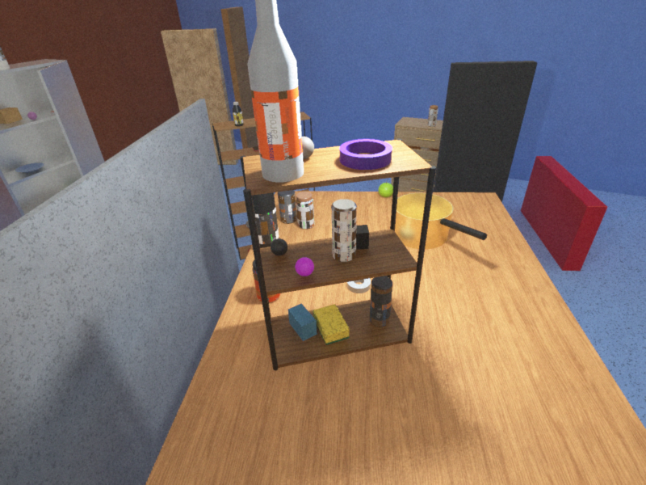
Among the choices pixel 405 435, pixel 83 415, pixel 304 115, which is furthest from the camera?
pixel 304 115

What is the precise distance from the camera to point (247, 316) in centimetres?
104.7

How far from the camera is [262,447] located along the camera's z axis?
74.3cm

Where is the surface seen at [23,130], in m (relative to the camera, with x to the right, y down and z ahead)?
(-1.761, -0.658, 2.223)

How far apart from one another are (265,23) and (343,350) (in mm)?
704

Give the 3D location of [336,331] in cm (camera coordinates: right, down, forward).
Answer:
(3.3, 21.8, 93.0)

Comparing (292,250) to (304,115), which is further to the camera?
(304,115)

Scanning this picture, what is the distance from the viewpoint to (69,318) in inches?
32.75

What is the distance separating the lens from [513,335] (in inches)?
37.61

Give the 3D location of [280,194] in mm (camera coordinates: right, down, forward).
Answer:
(-157, -178, 1398)

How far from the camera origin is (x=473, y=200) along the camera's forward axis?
1.558m

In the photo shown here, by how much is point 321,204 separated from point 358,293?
0.577 m

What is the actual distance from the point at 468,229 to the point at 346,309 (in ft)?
1.455

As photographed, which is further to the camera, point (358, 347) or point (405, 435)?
point (358, 347)

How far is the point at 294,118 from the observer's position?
617mm

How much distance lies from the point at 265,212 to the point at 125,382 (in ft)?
2.049

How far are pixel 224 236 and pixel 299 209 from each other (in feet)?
1.821

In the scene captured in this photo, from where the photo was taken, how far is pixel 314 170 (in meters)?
0.699

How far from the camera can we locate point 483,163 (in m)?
2.551

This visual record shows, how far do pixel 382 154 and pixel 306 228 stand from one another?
0.749 m

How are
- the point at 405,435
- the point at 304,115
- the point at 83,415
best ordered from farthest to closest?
the point at 304,115 > the point at 83,415 > the point at 405,435

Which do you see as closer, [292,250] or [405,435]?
[405,435]

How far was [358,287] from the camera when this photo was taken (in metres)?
1.103
